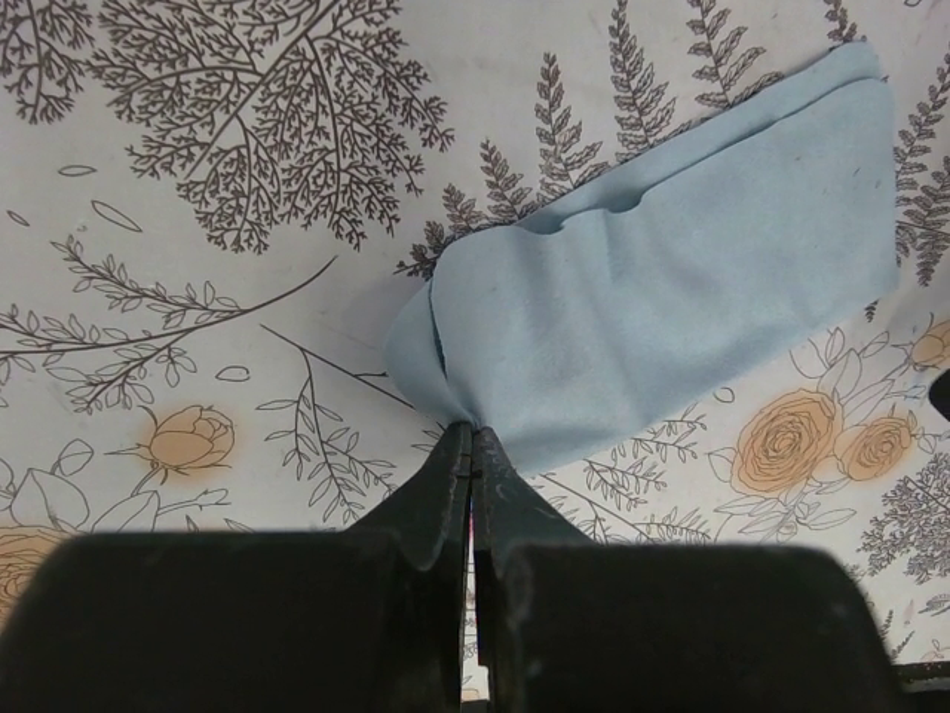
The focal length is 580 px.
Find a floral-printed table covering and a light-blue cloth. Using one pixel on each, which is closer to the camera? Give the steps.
Floral-printed table covering: pixel (239, 177), depth ≈ 11.3 cm
Light-blue cloth: pixel (566, 327), depth ≈ 14.3 cm
Compare the depths: 11.3 < 14.3
Closer to the camera: floral-printed table covering
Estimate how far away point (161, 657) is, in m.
0.030
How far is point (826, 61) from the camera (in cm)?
13.2
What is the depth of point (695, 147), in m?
0.133
